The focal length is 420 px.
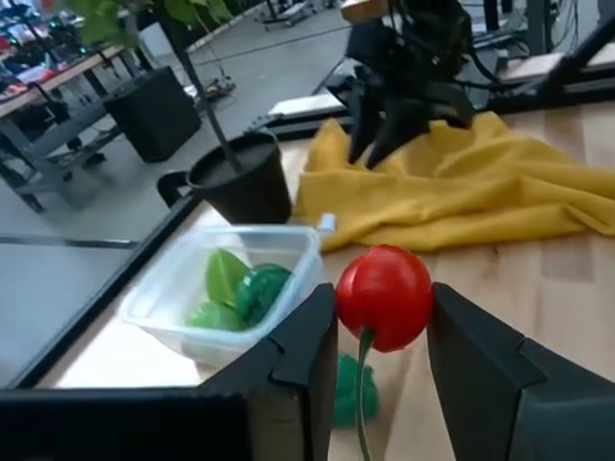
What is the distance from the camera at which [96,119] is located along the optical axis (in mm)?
3447

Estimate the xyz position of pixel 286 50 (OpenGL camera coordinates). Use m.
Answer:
(-0.221, 2.012, -4.695)

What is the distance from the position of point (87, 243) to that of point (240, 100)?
183.6cm

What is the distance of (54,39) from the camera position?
284.5cm

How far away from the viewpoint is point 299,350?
2.74 inches

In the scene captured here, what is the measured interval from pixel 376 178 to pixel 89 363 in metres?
0.388

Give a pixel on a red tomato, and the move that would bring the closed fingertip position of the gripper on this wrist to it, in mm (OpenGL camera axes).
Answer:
(385, 295), offset (-5, 6, 18)

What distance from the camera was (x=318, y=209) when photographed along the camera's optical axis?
50.7cm

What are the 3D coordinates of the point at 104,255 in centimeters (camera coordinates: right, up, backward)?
(-122.2, -15.2, -265.2)

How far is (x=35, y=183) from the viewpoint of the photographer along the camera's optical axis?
3.340 meters

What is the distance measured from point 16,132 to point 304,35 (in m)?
2.997

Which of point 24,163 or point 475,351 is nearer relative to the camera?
point 475,351

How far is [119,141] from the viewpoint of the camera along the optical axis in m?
4.417

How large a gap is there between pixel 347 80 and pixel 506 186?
0.212 m

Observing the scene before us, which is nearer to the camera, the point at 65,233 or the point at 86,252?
the point at 86,252

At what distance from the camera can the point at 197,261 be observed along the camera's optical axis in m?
0.447

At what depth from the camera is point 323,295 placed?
3.79 inches

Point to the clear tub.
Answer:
[227, 293]

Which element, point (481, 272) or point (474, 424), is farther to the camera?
point (481, 272)
